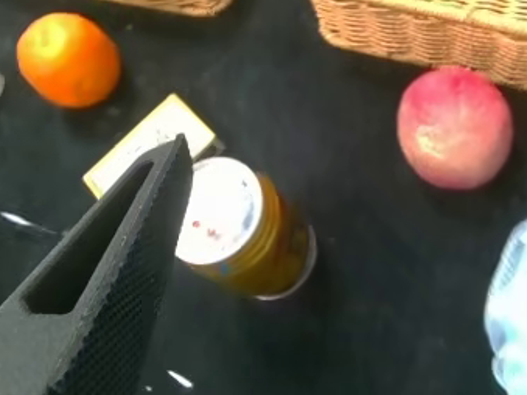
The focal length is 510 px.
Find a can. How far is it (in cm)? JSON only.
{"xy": [244, 240], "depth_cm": 26.0}
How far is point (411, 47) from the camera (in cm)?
35.7
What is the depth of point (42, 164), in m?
0.43
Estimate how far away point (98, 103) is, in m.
0.44
